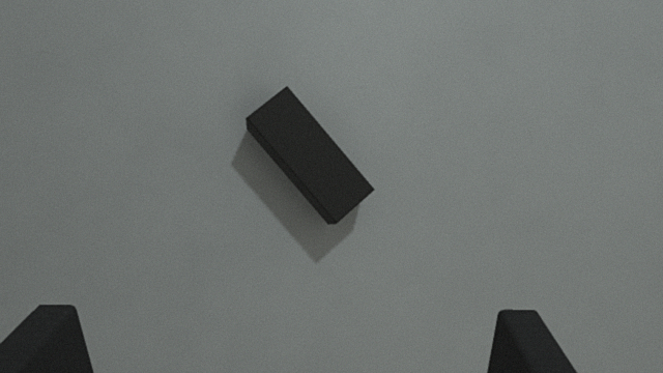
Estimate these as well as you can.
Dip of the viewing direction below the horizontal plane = 79 deg
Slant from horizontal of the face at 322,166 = 0 deg
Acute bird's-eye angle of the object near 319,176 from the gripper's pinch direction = 48 deg
